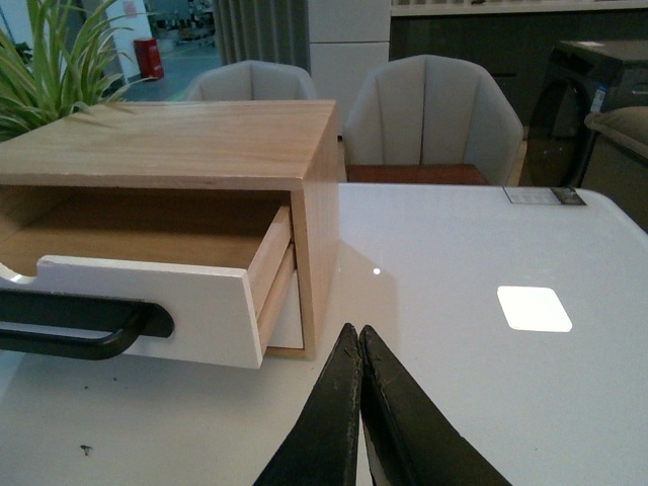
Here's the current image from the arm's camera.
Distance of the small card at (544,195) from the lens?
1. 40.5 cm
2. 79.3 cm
2
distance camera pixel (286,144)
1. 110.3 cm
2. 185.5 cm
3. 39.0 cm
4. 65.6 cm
3
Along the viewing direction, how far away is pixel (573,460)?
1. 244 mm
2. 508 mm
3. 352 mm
3
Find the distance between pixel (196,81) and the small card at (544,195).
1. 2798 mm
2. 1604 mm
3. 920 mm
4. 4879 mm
3
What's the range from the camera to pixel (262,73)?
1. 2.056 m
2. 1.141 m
2
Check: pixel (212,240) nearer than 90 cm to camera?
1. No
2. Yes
2
